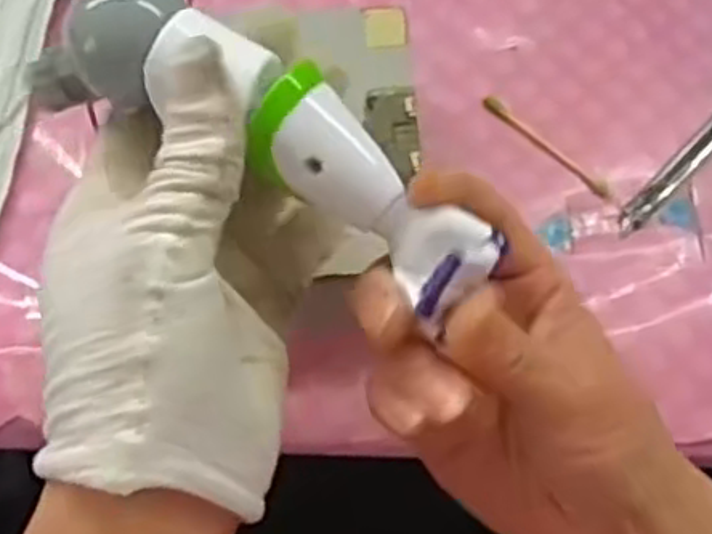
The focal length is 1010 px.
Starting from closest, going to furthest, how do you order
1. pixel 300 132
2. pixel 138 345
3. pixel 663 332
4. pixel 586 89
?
pixel 138 345 → pixel 300 132 → pixel 663 332 → pixel 586 89

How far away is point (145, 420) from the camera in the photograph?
243mm

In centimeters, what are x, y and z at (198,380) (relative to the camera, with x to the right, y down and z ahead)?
(-4.0, 2.9, 25.4)

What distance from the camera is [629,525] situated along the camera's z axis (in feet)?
1.00

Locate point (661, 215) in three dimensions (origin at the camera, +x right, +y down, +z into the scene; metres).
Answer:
(0.136, -0.023, 0.447)

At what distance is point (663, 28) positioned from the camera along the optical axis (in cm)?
48.8

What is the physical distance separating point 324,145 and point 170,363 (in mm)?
71

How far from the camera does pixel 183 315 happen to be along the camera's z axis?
25.2cm

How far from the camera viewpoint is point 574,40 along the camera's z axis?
18.97 inches

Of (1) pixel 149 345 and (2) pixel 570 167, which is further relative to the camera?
(2) pixel 570 167

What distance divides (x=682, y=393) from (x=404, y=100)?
16.3 cm

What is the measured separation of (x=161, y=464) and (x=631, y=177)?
0.28 metres

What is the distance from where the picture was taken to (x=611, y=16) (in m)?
0.49

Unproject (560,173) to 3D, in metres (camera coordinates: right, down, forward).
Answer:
(0.092, -0.042, 0.452)

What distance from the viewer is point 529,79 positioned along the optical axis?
18.73 inches

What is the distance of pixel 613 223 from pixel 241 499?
0.24m

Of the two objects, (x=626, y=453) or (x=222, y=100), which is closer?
(x=222, y=100)

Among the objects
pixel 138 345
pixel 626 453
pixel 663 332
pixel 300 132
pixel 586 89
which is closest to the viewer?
pixel 138 345

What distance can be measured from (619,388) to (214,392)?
12.2cm

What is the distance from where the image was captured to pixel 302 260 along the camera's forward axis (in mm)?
306

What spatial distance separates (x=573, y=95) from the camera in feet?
1.54

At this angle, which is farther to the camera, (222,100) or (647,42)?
(647,42)

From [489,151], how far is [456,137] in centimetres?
1.7
